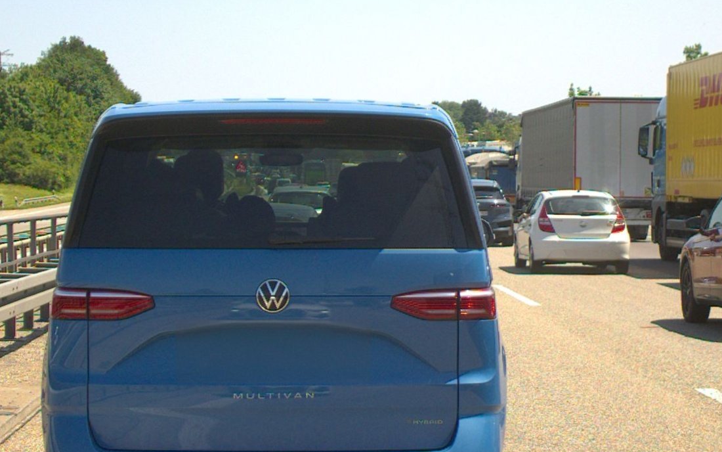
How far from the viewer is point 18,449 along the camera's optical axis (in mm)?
12916

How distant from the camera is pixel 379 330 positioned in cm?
874

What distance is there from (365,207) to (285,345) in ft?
2.05

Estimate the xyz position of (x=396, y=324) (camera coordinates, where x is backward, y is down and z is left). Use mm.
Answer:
(-8771, 379, -138)

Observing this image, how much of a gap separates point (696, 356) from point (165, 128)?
39.9ft

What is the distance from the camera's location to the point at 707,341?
2215 centimetres

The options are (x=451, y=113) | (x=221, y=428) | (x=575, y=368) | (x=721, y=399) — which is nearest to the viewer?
(x=221, y=428)

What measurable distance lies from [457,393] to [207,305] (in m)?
1.03

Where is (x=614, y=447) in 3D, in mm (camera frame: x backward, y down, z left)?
(-13283, 1295, -1496)

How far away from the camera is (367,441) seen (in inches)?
346

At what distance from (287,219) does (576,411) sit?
6.54m

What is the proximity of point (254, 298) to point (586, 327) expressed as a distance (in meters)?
16.1

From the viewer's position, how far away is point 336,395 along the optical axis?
8771 millimetres

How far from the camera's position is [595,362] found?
19.4m

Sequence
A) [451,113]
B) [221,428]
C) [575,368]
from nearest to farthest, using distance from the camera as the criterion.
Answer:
[221,428] → [451,113] → [575,368]

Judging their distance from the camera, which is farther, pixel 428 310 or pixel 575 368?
pixel 575 368

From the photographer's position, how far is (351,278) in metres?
8.77

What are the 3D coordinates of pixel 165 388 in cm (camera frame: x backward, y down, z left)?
(-878, 63, 76)

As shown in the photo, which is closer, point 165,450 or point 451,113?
point 165,450

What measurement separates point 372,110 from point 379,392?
1244 mm

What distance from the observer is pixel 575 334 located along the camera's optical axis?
23.0 metres

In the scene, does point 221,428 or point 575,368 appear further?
point 575,368

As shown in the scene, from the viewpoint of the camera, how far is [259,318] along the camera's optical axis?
8752mm
